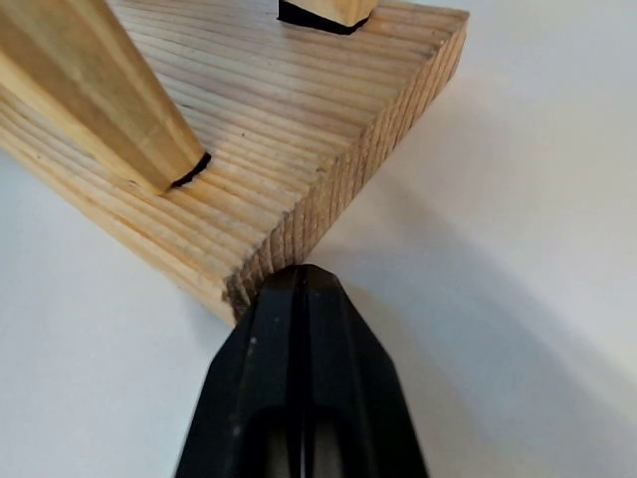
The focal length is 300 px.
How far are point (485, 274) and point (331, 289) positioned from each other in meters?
0.053

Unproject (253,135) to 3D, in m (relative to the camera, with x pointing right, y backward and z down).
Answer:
(-0.018, -0.097, -0.039)

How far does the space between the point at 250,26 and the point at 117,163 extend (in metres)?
0.091

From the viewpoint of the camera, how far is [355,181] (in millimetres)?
109

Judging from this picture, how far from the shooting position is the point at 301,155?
92 millimetres

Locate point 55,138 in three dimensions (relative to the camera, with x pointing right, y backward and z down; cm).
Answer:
(-9.5, -11.2, -4.4)

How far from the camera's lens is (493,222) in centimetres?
10.3

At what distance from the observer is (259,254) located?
0.080 metres

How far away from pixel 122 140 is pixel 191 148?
1.9 cm

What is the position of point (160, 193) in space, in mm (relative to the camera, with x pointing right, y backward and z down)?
(-46, -93, -19)

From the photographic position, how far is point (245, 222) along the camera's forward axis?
0.271 ft

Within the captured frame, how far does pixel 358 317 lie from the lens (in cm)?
7.0

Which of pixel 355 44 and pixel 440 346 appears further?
pixel 355 44

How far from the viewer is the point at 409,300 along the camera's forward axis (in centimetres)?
9.4

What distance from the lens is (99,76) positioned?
0.226 feet

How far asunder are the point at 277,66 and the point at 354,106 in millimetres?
37

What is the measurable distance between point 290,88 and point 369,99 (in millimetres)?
28

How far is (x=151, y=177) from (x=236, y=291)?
42 mm

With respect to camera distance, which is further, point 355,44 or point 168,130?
point 355,44

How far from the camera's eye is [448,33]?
11.1 cm
